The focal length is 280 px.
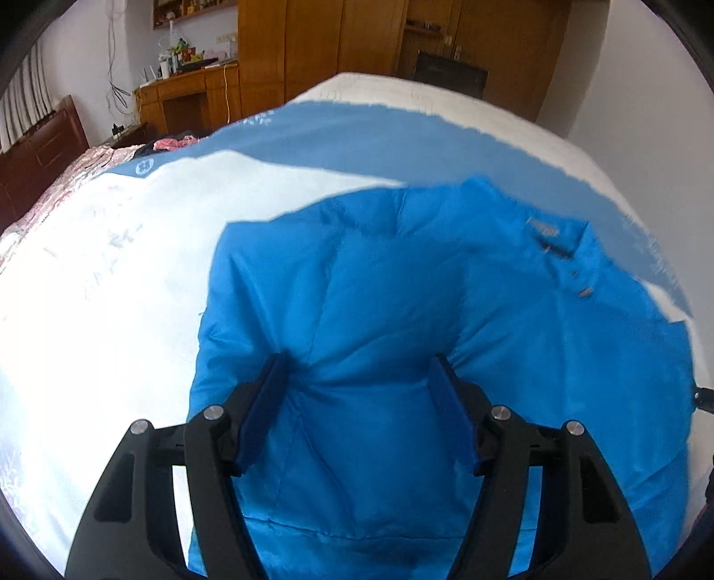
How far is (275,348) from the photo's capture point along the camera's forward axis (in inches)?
4.66

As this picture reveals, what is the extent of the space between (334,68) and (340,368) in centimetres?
190.4

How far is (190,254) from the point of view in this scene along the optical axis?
0.581 feet

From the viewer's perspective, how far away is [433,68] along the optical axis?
1.131 m

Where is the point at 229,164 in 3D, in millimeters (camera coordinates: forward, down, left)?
(246, -138, 135)

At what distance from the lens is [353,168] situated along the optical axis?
0.263m

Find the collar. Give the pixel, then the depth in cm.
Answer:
[549, 237], 22.0 cm

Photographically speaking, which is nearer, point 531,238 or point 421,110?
point 531,238

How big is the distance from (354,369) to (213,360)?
0.210 feet

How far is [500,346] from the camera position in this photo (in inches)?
5.07

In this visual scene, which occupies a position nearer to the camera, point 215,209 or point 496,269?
point 496,269

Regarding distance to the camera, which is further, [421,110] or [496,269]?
[421,110]

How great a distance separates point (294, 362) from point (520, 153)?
53.3 centimetres

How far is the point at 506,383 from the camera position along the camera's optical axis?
0.118 meters

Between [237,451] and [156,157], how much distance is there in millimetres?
411

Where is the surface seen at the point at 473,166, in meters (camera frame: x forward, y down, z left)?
(0.314, -0.171, -0.156)

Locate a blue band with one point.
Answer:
(402, 138)

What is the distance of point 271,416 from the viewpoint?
0.295 ft

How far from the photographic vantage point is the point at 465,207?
0.200m

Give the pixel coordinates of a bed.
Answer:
(98, 277)

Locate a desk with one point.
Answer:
[188,94]
